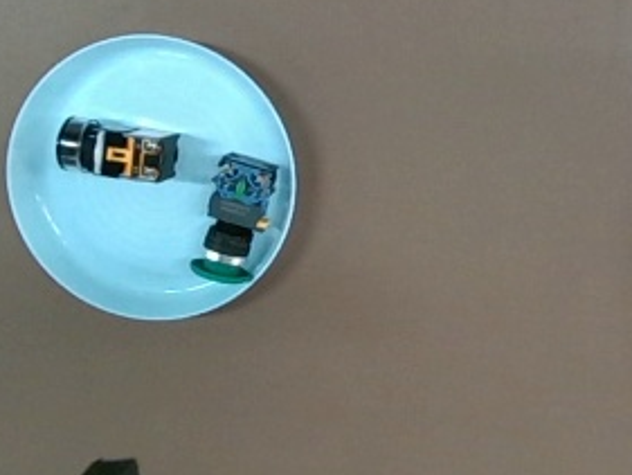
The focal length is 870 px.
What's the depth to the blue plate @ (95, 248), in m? 0.615 m
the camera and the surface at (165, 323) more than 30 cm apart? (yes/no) yes
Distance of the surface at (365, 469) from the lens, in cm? 62.1 cm
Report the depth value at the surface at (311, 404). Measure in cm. 61.6 cm
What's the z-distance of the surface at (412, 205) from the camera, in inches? 22.6 in
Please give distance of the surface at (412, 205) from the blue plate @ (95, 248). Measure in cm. 21.4 cm
